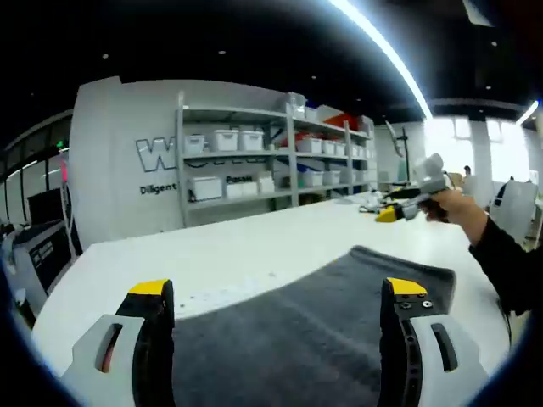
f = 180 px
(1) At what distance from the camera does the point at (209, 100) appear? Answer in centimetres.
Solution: about 228.2 centimetres
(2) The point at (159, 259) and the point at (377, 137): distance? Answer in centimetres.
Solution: about 604.7 centimetres
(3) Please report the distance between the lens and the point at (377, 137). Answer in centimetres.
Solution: about 477.3 centimetres
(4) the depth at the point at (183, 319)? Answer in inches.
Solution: about 9.8 inches
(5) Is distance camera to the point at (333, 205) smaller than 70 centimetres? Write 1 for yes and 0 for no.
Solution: 0
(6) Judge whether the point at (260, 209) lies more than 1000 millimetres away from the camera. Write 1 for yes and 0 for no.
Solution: 1
